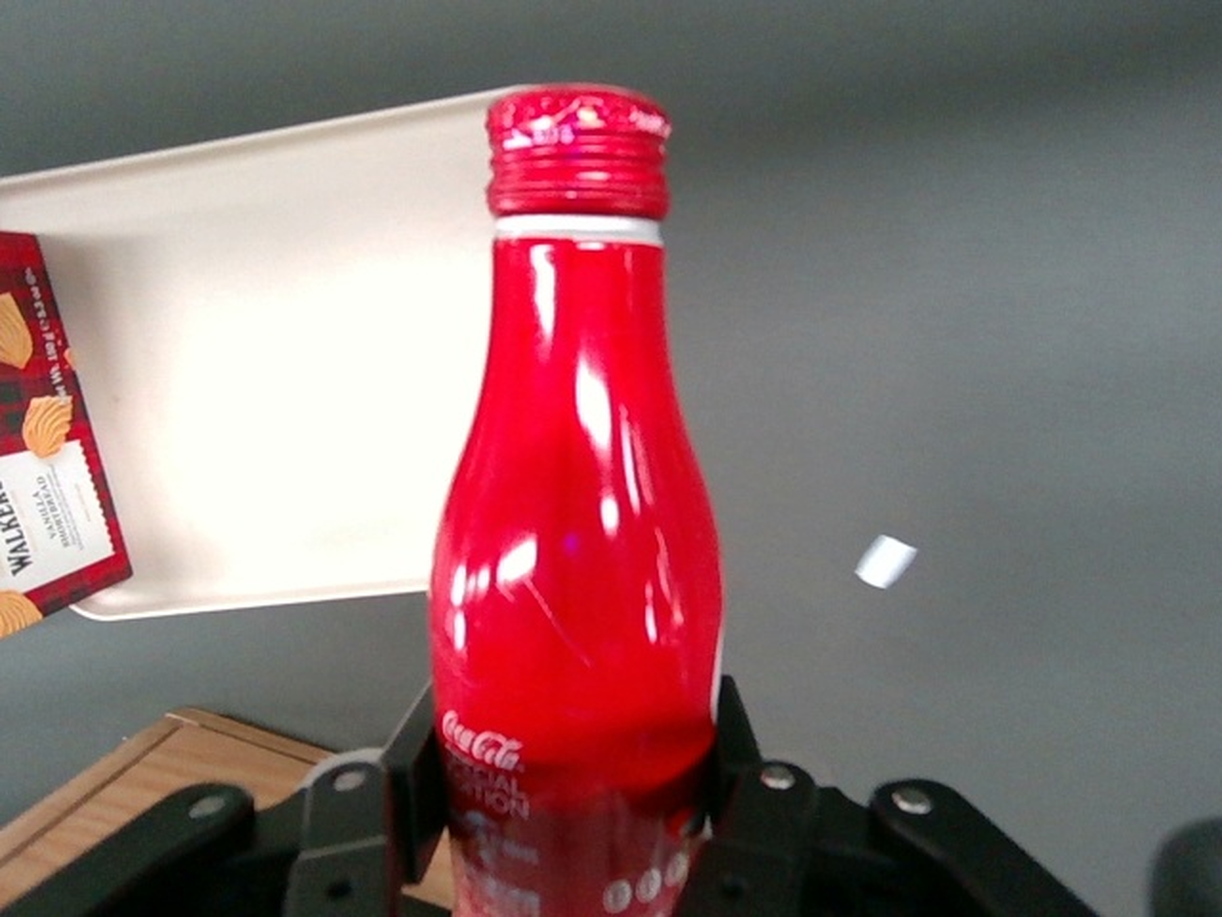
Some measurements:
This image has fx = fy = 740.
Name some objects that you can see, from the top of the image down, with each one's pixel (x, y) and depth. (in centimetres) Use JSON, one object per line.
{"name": "white tray", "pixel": [277, 337], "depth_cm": 41.6}
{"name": "red shortbread cookie box", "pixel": [62, 543], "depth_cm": 39.6}
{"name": "small white paper piece", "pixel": [886, 556], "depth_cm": 40.7}

